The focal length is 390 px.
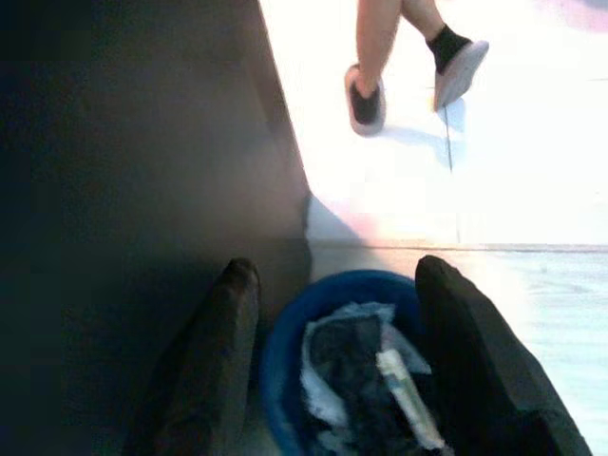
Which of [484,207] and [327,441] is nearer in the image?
[327,441]

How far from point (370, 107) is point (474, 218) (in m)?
0.369

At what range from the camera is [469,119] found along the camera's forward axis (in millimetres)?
1006

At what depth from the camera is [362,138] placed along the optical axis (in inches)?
40.50

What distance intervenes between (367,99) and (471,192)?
1.105ft

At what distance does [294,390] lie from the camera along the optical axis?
60.7 cm

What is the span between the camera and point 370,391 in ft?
1.924

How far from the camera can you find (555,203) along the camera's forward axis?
0.860 meters

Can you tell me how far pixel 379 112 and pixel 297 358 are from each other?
66.4 centimetres

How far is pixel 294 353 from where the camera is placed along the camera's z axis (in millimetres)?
613

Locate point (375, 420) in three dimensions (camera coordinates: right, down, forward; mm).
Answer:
(105, 292, 580)

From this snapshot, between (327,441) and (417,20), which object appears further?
(417,20)

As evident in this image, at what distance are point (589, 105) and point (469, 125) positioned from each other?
297 millimetres

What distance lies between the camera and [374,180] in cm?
95.7

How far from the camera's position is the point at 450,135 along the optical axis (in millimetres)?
989

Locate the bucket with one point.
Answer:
(284, 351)

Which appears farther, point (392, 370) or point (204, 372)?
point (392, 370)

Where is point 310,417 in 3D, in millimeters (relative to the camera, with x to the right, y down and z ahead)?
(7, 308, 622)
